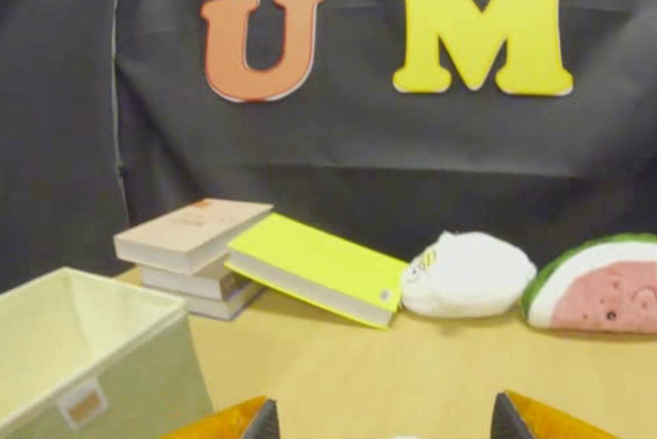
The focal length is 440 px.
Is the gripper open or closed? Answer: The gripper is open.
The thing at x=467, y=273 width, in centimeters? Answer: My estimate is 19.4 cm.
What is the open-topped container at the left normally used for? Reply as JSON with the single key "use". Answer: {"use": "storing things"}
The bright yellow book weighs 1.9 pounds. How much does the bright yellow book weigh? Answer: The bright yellow book weighs 1.9 pounds.
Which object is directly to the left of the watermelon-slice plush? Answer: A white plush-like object
